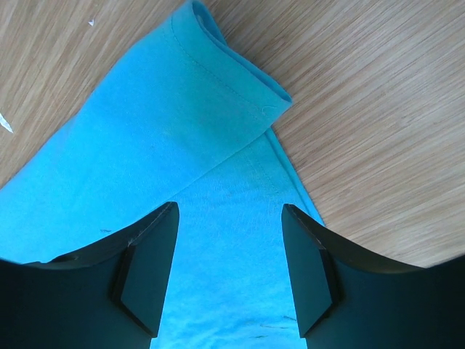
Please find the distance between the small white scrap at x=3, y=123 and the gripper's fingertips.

0.190 metres

